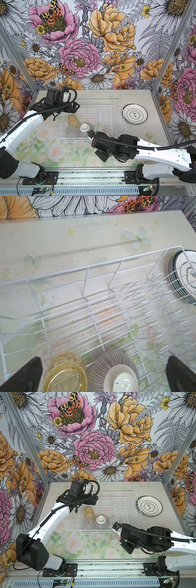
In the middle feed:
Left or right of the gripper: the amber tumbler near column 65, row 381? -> left
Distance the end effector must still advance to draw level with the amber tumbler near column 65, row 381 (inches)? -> 2 inches
